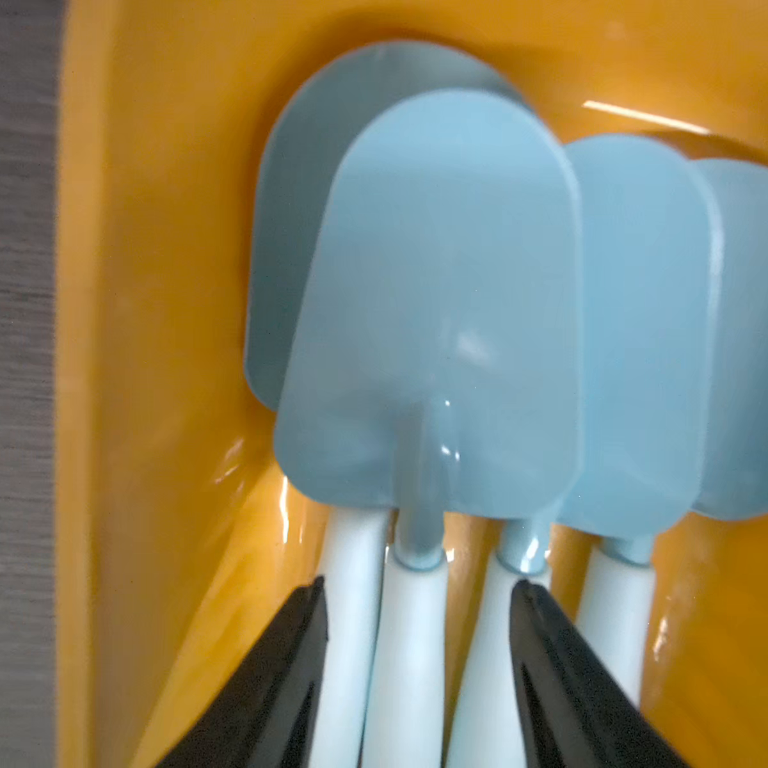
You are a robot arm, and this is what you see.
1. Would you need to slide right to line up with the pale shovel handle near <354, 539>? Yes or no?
no
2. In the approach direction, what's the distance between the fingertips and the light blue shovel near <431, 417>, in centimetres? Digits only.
1.4
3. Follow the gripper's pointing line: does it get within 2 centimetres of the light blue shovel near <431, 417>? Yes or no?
no
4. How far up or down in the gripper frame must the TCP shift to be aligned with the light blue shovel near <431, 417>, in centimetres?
up 3.9
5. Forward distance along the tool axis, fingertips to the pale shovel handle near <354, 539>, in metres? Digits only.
0.017
